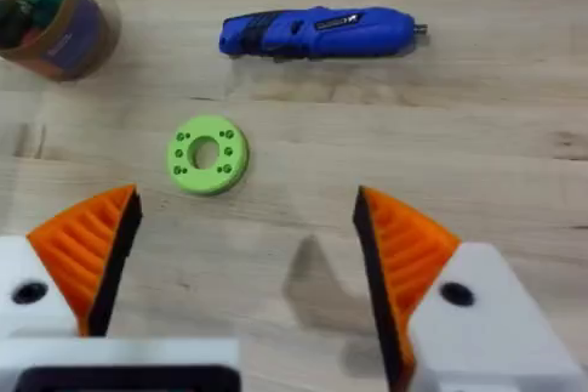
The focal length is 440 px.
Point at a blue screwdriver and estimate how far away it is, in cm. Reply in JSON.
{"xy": [317, 33], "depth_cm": 45.7}
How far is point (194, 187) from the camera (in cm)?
47.5
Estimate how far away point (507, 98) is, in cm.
42.5
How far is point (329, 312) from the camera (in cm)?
42.6
